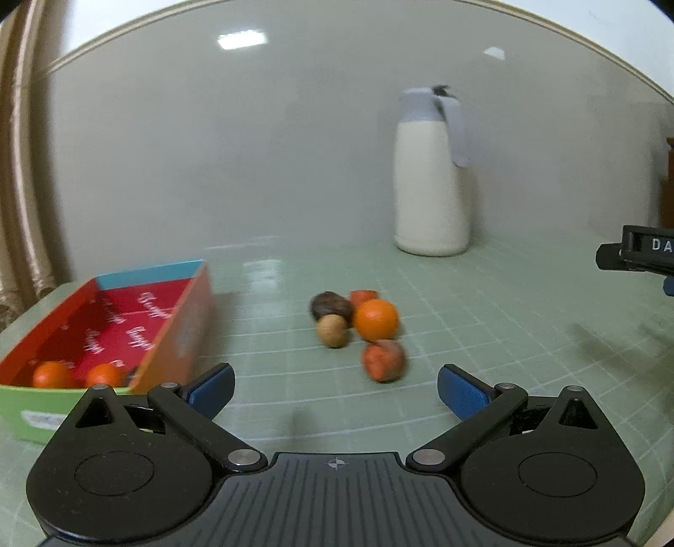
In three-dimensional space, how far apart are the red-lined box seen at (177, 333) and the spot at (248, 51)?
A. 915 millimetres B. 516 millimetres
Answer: B.
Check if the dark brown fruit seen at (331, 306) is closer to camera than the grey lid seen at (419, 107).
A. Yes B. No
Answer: A.
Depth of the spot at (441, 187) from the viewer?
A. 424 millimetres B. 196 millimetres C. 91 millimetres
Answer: A.
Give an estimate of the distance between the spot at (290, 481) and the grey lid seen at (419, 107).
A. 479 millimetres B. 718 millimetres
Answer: A.
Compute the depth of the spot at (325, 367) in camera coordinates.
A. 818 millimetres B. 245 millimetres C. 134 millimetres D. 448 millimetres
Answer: B.
